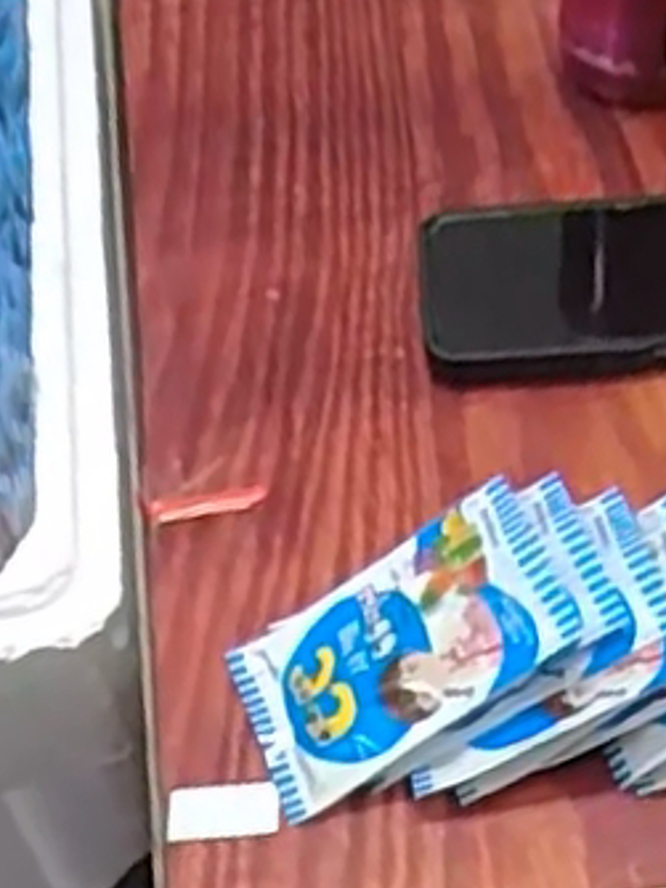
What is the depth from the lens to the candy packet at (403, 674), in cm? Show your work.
Opposite edges: (262, 755), (552, 560)
Real span across the view: about 10.4 cm
Span in pixels = sqrt((552 - 262)^2 + (755 - 560)^2) = 349 px
Focal length: about 1590 px
Distance = focal length * real span / span in pixels = 1590 * 10.4 / 349 = 47.4 cm
